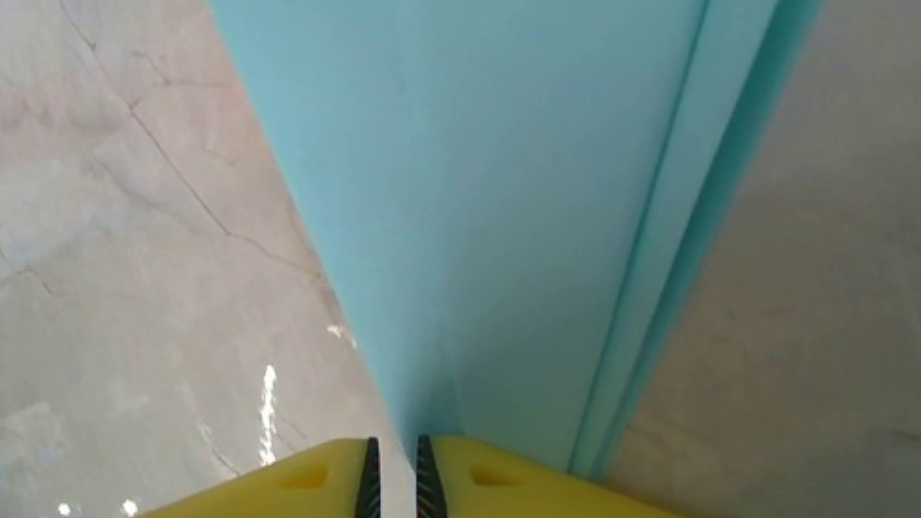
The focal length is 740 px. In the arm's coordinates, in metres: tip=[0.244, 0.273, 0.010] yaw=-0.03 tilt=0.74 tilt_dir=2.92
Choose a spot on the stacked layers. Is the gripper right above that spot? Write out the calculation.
Stacked layers: at (549, 25)
Where the gripper would land: (420, 460)
Gap right in the image ≈ 0.015 m
Gap up in the image ≈ 0.056 m
Image right, in the arm's axes = (cos(yaw), sin(yaw)) = (cos(-0.03), sin(-0.03)) = (1.000, -0.030)
Image up, in the arm's axes = (-sin(yaw), cos(yaw)) = (0.030, 1.000)
Move = gap right × image right + gap up × image up = 0.015 × (1.000, -0.030) + 0.056 × (0.030, 1.000) = (0.017, 0.056) m
Target = tip + move = (0.244, 0.273) + (0.017, 0.056) = (0.261, 0.329) m
Length of the move = √(0.017² + 0.056²) = 0.059 m
Lined up (within 0.02 m)? 0.059 ≥ 0.02, so no
